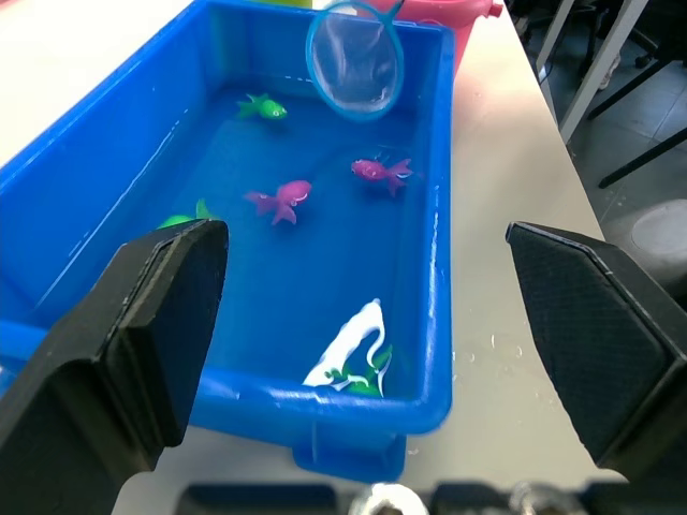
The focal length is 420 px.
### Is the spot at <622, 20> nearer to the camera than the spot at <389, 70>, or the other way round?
spot at <389, 70>

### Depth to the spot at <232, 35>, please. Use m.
0.295

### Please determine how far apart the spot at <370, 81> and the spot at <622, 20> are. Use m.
1.068

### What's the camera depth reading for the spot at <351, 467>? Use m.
0.159

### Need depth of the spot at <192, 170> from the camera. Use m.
0.270

